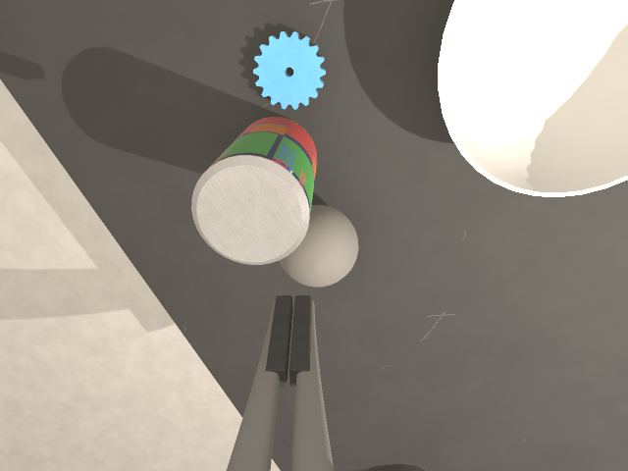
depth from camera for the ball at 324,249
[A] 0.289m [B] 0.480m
[A] 0.289m
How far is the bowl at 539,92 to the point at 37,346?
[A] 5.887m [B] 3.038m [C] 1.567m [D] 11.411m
[C] 1.567m
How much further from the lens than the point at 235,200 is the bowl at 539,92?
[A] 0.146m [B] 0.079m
[B] 0.079m
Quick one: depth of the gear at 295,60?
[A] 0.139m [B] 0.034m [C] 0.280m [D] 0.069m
[C] 0.280m
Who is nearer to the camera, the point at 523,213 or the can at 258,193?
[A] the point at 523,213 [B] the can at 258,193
[B] the can at 258,193
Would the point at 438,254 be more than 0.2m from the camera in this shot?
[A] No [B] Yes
[B] Yes
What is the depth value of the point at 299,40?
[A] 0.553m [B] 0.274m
[B] 0.274m
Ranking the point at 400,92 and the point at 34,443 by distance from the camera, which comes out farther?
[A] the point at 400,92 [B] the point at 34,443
[B] the point at 34,443
